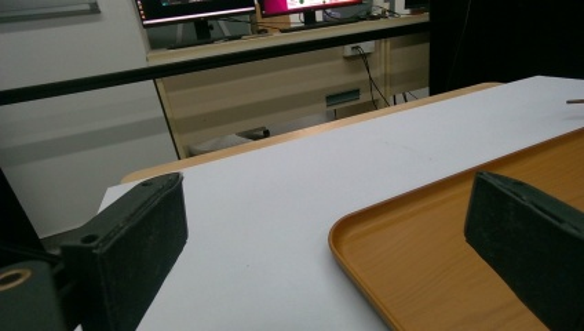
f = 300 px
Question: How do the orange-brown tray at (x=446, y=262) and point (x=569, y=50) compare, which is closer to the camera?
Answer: the orange-brown tray at (x=446, y=262)

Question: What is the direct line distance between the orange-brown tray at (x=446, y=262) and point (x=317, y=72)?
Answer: 1.391 m

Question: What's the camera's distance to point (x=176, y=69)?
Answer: 1.000 m

